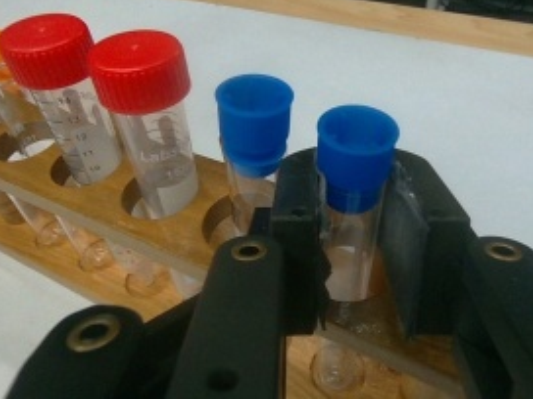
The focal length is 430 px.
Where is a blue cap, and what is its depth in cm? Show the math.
Pixel: (253, 96)
Endpoints: (254, 75), (254, 177)
Apparent size = 177 - 75 = 102 px
Real size ≈ 2.0 cm
Distance from the camera = focal length × real size / apparent size = 430 × 2.0 / 102 = 8.4 cm
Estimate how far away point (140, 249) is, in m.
0.118
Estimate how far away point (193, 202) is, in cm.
12.1
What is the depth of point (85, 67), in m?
0.107
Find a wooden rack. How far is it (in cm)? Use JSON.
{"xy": [169, 237], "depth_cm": 11.3}
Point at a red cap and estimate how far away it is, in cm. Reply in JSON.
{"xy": [46, 42], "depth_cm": 10.0}
